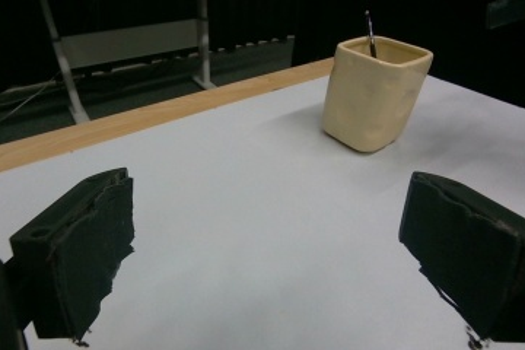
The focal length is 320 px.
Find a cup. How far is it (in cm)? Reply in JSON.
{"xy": [375, 92], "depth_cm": 33.0}
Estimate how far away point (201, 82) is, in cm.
192.8
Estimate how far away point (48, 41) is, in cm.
184.1
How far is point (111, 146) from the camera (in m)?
0.380
